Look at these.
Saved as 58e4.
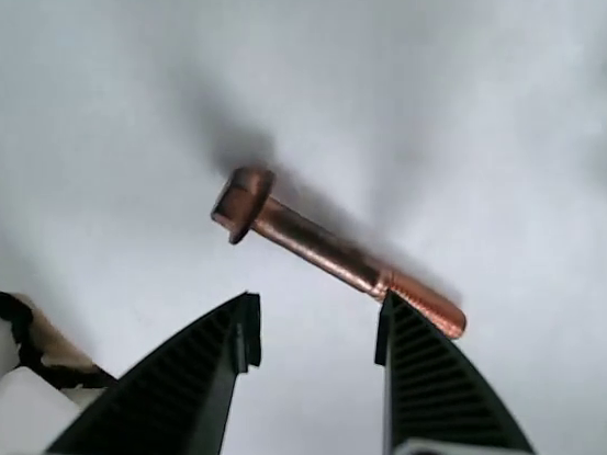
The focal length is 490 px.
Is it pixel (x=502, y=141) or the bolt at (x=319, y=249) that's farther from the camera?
The bolt at (x=319, y=249) lies farther out.
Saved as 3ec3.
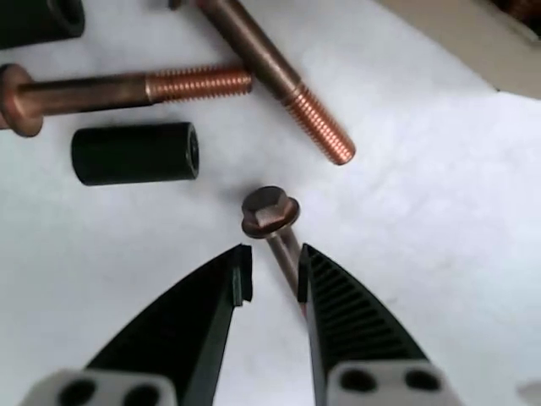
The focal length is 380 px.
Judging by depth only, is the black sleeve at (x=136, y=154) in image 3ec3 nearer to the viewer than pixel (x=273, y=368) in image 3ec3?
yes
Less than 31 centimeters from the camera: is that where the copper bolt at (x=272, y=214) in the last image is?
yes
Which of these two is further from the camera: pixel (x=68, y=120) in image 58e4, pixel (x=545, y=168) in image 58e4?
Pixel (x=68, y=120) in image 58e4 lies farther out.
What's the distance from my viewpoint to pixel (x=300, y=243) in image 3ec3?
The camera is 15.9 centimeters from pixel (x=300, y=243) in image 3ec3.
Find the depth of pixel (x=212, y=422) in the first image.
About 9.8 centimeters.
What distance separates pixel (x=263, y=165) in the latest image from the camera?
14.6 centimeters, roughly.
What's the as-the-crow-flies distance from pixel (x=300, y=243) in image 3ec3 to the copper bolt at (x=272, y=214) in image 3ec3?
Estimated: 2.9 centimeters.
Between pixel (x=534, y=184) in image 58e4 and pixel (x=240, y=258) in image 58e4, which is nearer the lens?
I'd say pixel (x=534, y=184) in image 58e4.
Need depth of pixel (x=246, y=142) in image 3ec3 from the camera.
14.3 centimeters, roughly.
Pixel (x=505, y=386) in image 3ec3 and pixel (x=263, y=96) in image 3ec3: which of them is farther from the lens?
Pixel (x=505, y=386) in image 3ec3 is deeper.
